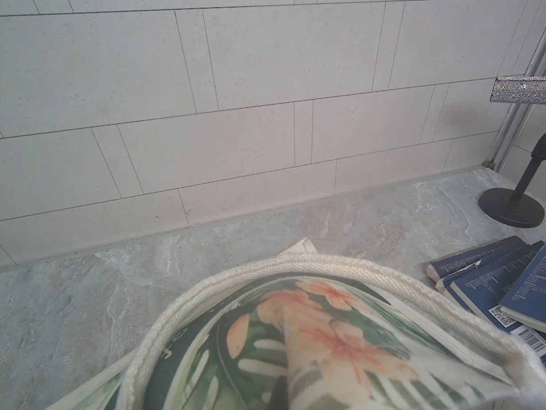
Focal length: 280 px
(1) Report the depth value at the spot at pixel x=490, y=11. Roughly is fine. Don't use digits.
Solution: twenty inches
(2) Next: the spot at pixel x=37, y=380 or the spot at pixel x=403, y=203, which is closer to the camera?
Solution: the spot at pixel x=37, y=380
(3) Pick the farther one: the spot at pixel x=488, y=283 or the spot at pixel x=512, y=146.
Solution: the spot at pixel x=512, y=146
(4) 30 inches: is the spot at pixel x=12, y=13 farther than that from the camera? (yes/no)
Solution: no
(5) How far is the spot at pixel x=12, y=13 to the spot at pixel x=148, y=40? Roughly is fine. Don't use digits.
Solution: six inches
